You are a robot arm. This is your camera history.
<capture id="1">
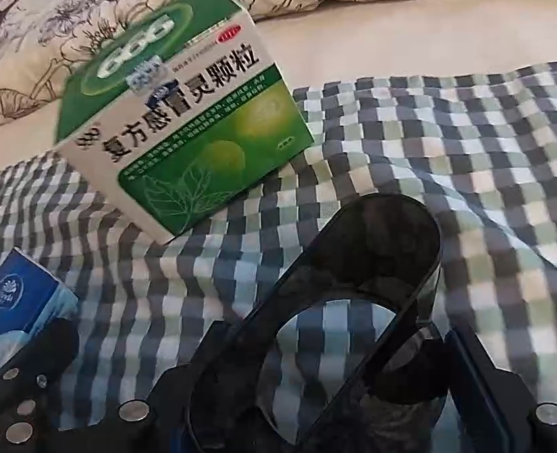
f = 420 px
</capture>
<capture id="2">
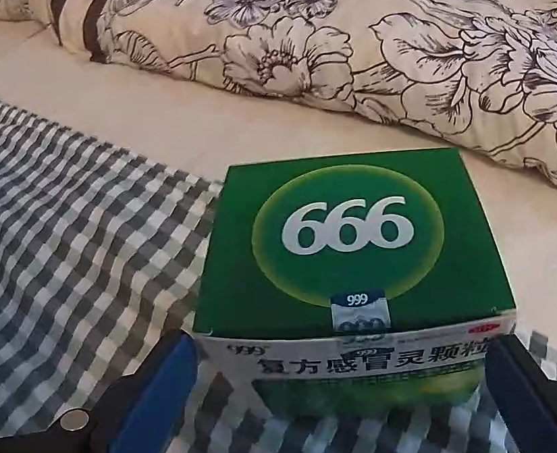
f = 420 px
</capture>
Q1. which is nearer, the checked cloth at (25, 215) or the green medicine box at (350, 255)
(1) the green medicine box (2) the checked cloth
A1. (1) the green medicine box

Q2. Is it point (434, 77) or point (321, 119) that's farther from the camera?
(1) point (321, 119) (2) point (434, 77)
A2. (1) point (321, 119)

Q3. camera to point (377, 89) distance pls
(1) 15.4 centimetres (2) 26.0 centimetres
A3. (2) 26.0 centimetres

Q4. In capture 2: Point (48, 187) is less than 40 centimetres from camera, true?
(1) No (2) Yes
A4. (2) Yes

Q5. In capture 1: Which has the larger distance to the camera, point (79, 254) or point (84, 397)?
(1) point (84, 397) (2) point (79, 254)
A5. (2) point (79, 254)

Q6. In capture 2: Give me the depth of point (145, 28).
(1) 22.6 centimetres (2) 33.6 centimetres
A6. (2) 33.6 centimetres

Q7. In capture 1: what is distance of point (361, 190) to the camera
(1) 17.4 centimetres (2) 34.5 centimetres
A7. (1) 17.4 centimetres

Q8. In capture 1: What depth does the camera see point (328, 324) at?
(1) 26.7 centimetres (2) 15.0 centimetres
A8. (2) 15.0 centimetres

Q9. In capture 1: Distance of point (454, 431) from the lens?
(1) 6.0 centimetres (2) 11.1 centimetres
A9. (2) 11.1 centimetres

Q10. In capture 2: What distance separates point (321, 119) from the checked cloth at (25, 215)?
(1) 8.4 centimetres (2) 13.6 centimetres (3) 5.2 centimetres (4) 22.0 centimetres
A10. (4) 22.0 centimetres

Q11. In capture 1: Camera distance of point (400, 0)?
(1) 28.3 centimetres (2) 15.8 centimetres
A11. (1) 28.3 centimetres

